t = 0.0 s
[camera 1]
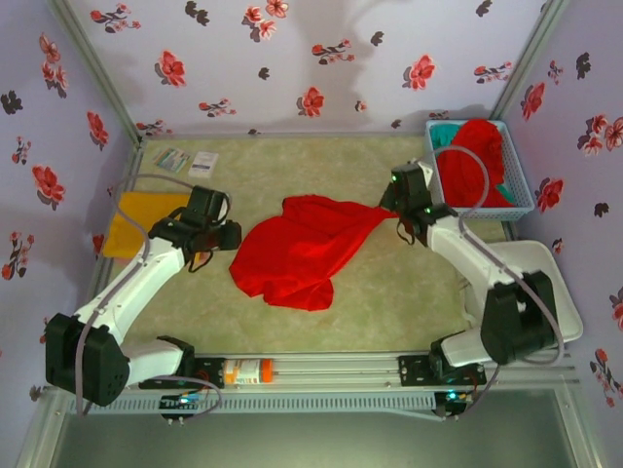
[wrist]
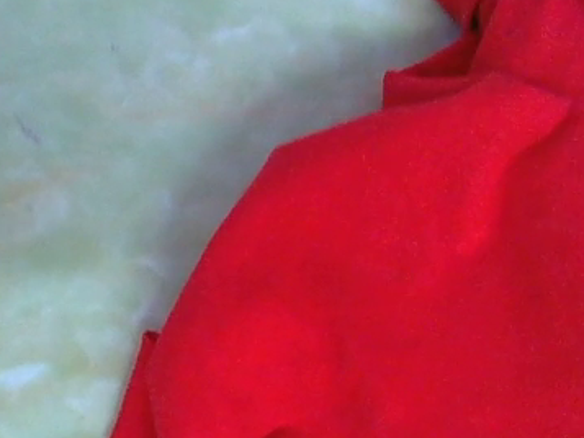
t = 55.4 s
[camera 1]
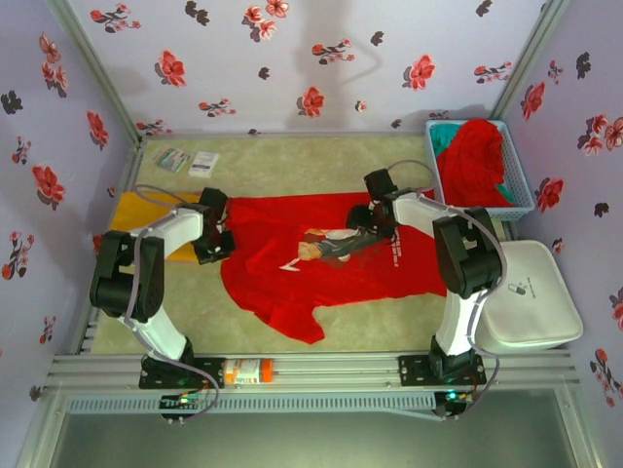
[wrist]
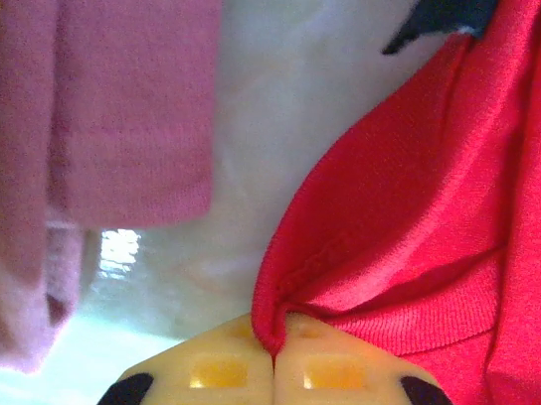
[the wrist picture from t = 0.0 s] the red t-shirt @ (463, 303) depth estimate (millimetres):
202
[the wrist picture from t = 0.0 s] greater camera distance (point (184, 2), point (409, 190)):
point (184, 2)
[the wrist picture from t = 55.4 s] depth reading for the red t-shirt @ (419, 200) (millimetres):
76
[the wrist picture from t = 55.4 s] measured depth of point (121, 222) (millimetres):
75
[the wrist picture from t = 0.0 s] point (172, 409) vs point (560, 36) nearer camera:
point (172, 409)
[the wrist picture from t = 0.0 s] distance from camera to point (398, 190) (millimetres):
202
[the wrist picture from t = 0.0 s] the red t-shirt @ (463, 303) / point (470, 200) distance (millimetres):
31
